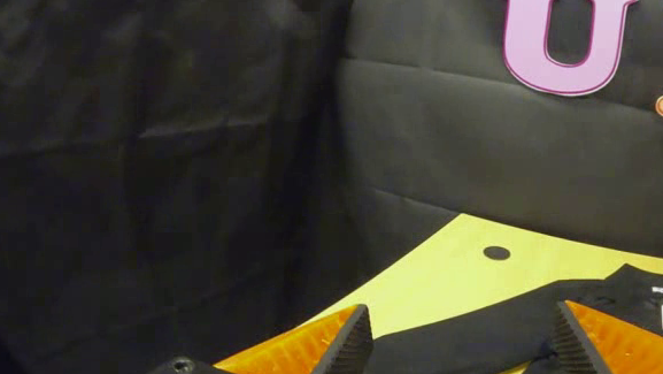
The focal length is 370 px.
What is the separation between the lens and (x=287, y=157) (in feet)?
2.726

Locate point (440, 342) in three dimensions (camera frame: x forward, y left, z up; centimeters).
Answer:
(39.4, -11.3, -21.8)

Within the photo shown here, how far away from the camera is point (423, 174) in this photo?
2.809 feet

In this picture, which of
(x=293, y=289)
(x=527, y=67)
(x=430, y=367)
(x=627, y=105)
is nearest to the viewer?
(x=430, y=367)

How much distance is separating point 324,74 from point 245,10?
0.293 m

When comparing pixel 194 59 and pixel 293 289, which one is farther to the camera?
pixel 293 289

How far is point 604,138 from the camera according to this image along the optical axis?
0.554 m

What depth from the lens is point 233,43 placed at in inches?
24.95

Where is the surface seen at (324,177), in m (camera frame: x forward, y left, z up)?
(0.962, 0.019, 0.026)

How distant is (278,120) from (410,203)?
0.396 metres

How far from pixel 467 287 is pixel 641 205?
42.1 cm

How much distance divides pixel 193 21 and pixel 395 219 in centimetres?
70.7

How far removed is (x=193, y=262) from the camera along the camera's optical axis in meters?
0.664

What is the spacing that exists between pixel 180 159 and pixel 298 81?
0.343 m

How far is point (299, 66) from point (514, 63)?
0.480m

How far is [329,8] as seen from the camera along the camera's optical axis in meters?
0.798

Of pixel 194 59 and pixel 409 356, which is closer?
pixel 409 356

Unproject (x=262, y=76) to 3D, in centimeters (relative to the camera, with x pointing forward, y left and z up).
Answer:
(71.4, 15.4, 24.4)

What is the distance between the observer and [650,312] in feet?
1.100

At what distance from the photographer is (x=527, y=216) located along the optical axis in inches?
28.12

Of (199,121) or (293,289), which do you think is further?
(293,289)

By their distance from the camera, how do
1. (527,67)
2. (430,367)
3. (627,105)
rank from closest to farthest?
(430,367) < (627,105) < (527,67)

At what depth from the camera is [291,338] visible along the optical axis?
12.3 centimetres
